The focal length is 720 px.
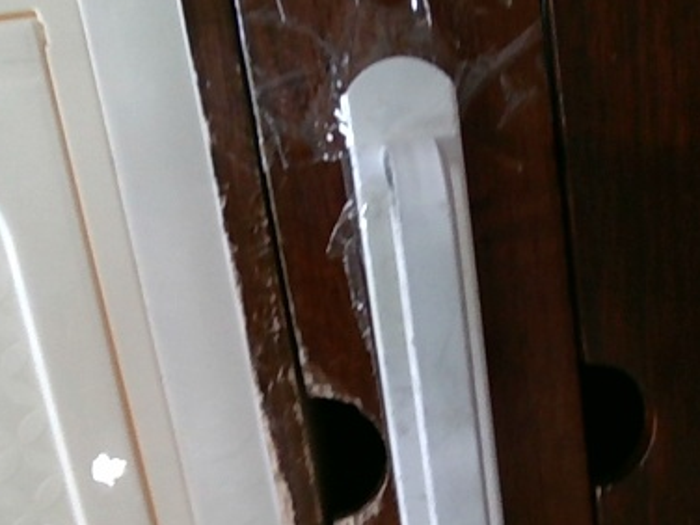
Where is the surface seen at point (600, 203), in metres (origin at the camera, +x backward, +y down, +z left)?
(-0.204, -0.017, -0.072)

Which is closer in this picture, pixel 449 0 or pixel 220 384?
pixel 449 0

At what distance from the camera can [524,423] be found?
21.2 centimetres

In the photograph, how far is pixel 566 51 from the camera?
198 mm

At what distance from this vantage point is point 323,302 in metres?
0.207

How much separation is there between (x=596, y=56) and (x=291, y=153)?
8.9 centimetres

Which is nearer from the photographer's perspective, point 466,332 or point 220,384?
point 466,332

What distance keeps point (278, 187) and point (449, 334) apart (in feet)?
0.204

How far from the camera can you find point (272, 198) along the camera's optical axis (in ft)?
0.669

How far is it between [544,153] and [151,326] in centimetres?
12.6

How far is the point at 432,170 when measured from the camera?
7.15 inches

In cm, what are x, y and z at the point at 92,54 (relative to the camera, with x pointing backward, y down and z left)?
(-20.9, -5.7, 7.1)

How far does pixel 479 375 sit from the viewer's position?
0.632 ft

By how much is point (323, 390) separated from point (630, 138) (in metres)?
0.114

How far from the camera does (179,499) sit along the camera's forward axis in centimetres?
22.9

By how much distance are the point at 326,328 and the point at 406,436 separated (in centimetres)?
3.8

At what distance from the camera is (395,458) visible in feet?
0.673

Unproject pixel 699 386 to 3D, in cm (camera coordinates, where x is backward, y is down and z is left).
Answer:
(-21.2, 3.8, -10.7)

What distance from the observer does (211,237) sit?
0.709ft

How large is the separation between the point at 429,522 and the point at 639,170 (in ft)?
0.390
